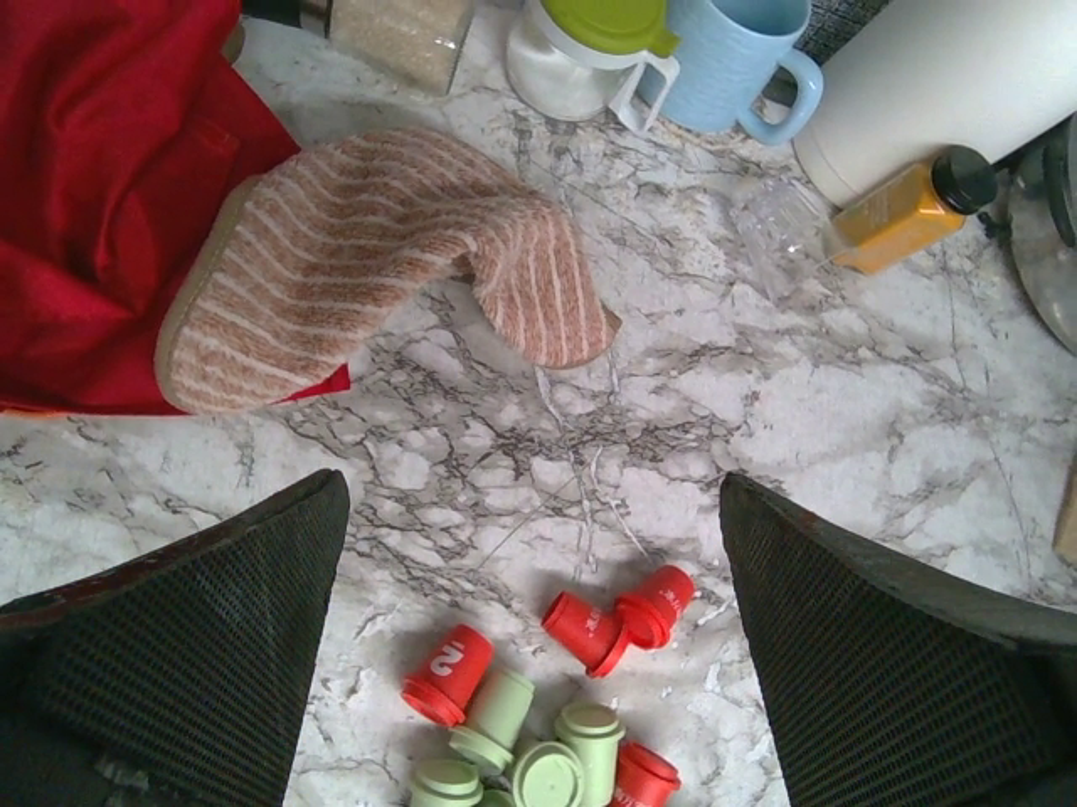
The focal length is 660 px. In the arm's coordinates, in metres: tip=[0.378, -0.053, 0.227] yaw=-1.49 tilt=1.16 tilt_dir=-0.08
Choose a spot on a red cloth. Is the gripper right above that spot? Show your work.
Red cloth: pixel (132, 126)
Where the gripper would land: (387, 541)
Error right in the image ≈ -0.135 m
Error up in the image ≈ 0.182 m
Image right, in the arm's axes = (cos(yaw), sin(yaw)) = (cos(-1.49), sin(-1.49)) = (0.081, -0.997)
Image up, in the arm's axes = (-sin(yaw), cos(yaw)) = (0.997, 0.081)
Move = error right × image right + error up × image up = -0.135 × (0.081, -0.997) + 0.182 × (0.997, 0.081) = (0.171, 0.149) m
Goal = tip + move = (0.378, -0.053) + (0.171, 0.149) = (0.549, 0.096) m
Length of the move = √(0.171² + 0.149²) = 0.227 m
Lined up (within 0.02 m)? 0.227 ≥ 0.02, so no
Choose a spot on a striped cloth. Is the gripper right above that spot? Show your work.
Striped cloth: pixel (320, 244)
Where the gripper would land: (387, 541)
Error right in the image ≈ -0.047 m
Error up in the image ≈ 0.138 m
Image right, in the arm's axes = (cos(yaw), sin(yaw)) = (cos(-1.49), sin(-1.49)) = (0.081, -0.997)
Image up, in the arm's axes = (-sin(yaw), cos(yaw)) = (0.997, 0.081)
Move = error right × image right + error up × image up = -0.047 × (0.081, -0.997) + 0.138 × (0.997, 0.081) = (0.134, 0.058) m
Goal = tip + move = (0.378, -0.053) + (0.134, 0.058) = (0.512, 0.005) m
Length of the move = √(0.134² + 0.058²) = 0.146 m
Lined up (within 0.02 m)? 0.146 ≥ 0.02, so no
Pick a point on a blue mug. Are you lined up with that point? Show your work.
Blue mug: pixel (734, 41)
Where the gripper would land: (387, 541)
Error right in the image ≈ 0.184 m
Error up in the image ≈ 0.303 m
Image right, in the arm's axes = (cos(yaw), sin(yaw)) = (cos(-1.49), sin(-1.49)) = (0.081, -0.997)
Image up, in the arm's axes = (-sin(yaw), cos(yaw)) = (0.997, 0.081)
Move = error right × image right + error up × image up = 0.184 × (0.081, -0.997) + 0.303 × (0.997, 0.081) = (0.317, -0.159) m
Goal = tip + move = (0.378, -0.053) + (0.317, -0.159) = (0.695, -0.212) m
Length of the move = √(0.317² + (-0.159)²) = 0.355 m
Lined up (within 0.02 m)? 0.355 ≥ 0.02, so no
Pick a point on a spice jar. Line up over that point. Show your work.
Spice jar: pixel (926, 202)
Where the gripper would land: (387, 541)
Error right in the image ≈ 0.328 m
Error up in the image ≈ 0.219 m
Image right, in the arm's axes = (cos(yaw), sin(yaw)) = (cos(-1.49), sin(-1.49)) = (0.081, -0.997)
Image up, in the arm's axes = (-sin(yaw), cos(yaw)) = (0.997, 0.081)
Move = error right × image right + error up × image up = 0.328 × (0.081, -0.997) + 0.219 × (0.997, 0.081) = (0.245, -0.309) m
Goal = tip + move = (0.378, -0.053) + (0.245, -0.309) = (0.623, -0.362) m
Length of the move = √(0.245² + (-0.309)²) = 0.394 m
Lined up to begin with (within 0.02 m)? 0.394 ≥ 0.02, so no
